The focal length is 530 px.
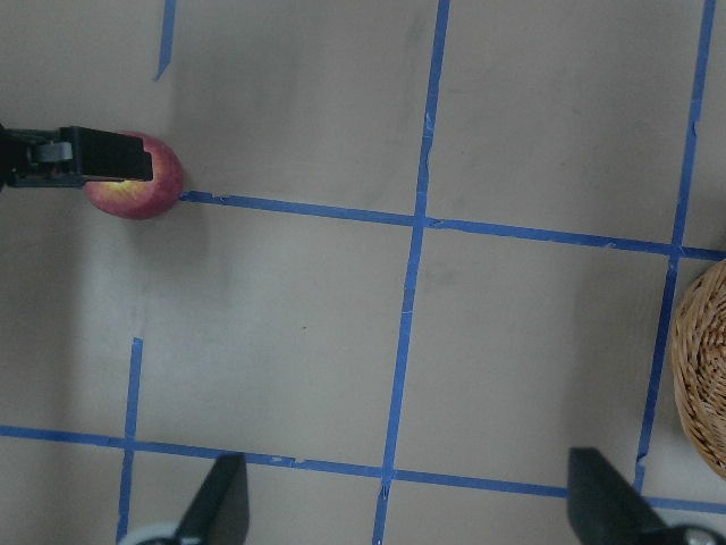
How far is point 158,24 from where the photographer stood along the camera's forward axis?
47.1 centimetres

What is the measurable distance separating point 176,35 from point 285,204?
0.585 feet

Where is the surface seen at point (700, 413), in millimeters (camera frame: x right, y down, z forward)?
(292, 123, 457)

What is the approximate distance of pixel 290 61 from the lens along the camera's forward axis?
0.473m

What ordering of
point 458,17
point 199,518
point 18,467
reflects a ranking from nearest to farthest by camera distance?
point 199,518 < point 458,17 < point 18,467

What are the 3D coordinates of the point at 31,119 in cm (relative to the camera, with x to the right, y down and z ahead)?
(-30.4, -13.9, 47.8)

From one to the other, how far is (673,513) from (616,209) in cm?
29.8

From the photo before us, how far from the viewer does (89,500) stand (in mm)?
505

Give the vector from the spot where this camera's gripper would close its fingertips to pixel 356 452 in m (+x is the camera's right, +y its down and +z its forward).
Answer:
(-0.020, 0.113, 0.340)

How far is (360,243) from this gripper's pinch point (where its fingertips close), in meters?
0.336

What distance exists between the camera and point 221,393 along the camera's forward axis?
49.7 cm

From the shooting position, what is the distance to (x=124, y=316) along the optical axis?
19.35 inches

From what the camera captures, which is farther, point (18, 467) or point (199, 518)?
point (18, 467)

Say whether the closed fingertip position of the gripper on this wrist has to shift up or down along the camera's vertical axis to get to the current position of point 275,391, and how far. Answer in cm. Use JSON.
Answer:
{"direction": "down", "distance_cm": 5.4}

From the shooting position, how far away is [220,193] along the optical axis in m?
0.482

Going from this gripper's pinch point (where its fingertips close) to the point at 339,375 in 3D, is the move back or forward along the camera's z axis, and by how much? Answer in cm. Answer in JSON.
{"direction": "forward", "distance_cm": 33.5}

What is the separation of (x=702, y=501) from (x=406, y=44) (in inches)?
20.18

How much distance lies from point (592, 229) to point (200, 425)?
0.408 meters

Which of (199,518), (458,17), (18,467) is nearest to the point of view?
(199,518)

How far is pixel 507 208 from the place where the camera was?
1.582 ft

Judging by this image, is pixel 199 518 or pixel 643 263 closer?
pixel 199 518

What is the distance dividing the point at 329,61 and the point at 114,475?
437mm

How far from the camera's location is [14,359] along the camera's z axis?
0.495 m

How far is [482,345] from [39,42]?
0.489 meters

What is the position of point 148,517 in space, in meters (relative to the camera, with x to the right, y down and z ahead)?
(-0.209, 0.235, 0.506)

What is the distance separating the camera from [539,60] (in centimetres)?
47.2
